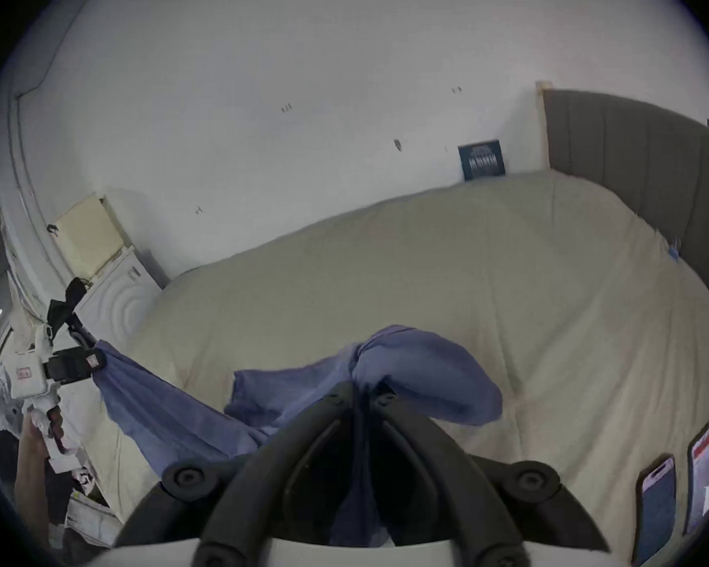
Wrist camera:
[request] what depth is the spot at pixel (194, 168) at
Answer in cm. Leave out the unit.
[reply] 85.6
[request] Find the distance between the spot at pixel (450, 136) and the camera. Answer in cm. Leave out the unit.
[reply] 71.7
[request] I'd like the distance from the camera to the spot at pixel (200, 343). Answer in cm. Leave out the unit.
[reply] 55.9
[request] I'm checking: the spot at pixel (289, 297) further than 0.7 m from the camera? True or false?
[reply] False
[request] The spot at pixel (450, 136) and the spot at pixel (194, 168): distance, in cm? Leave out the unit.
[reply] 110.6
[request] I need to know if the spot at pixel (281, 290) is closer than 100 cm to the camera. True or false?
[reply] True
